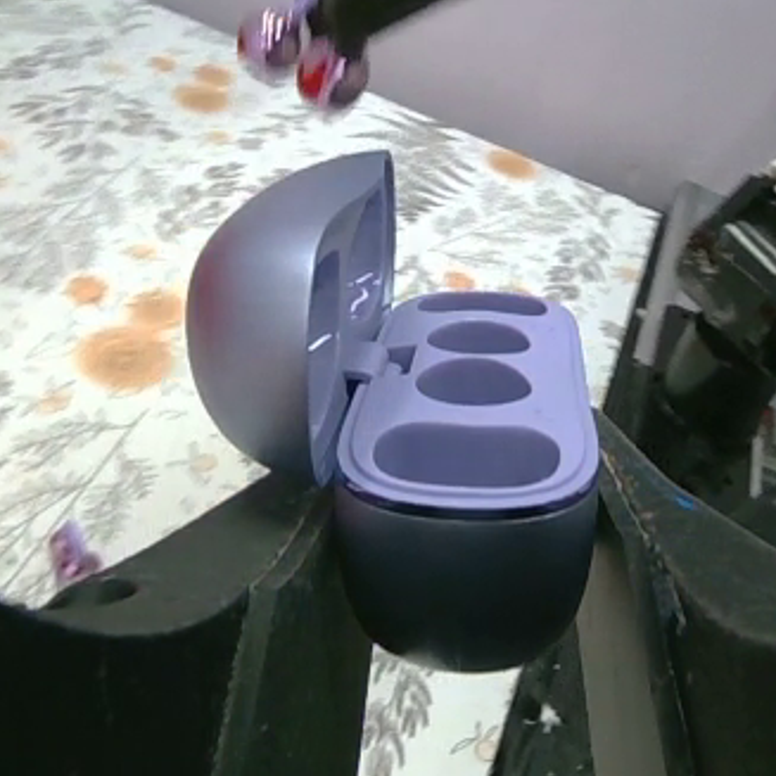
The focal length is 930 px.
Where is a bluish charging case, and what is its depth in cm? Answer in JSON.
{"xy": [442, 409], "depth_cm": 9.9}
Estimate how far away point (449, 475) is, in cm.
9.5
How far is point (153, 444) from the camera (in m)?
0.428
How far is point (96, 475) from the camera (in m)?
0.407
